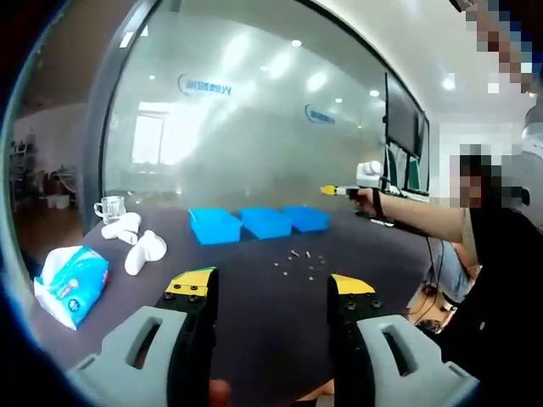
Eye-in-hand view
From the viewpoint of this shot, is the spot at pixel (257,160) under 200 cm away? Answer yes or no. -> Yes
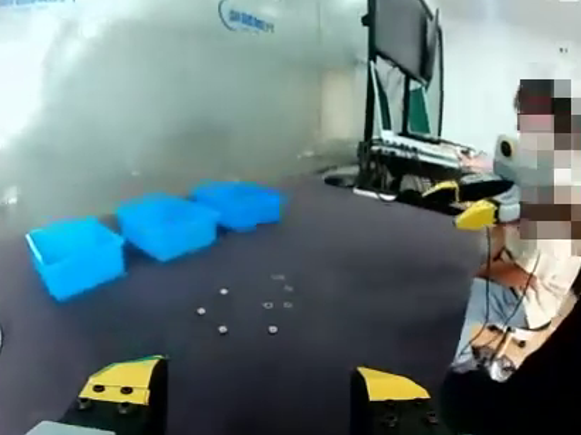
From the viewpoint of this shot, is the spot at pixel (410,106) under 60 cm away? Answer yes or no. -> No
